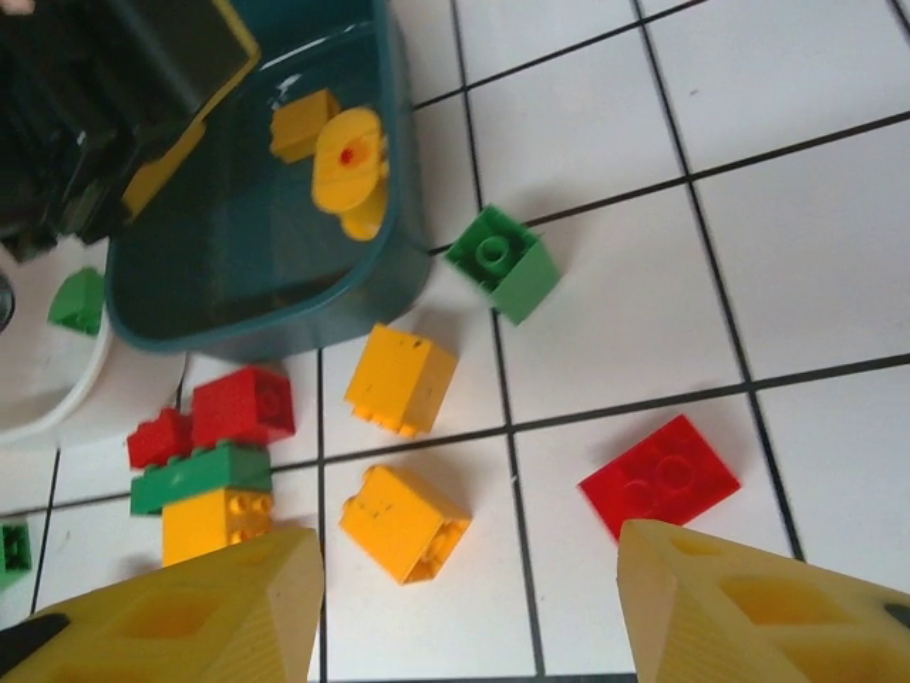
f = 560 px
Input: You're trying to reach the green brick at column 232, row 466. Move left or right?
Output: Left.
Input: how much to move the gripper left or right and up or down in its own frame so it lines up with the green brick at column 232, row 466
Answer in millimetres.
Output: Left: 109 mm, then down: 98 mm.
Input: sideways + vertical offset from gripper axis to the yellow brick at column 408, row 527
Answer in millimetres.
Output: Left: 21 mm, then down: 91 mm.
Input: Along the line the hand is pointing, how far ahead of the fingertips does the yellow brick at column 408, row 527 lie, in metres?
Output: 0.099 m.
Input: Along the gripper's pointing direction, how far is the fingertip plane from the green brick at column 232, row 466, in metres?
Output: 0.146 m.
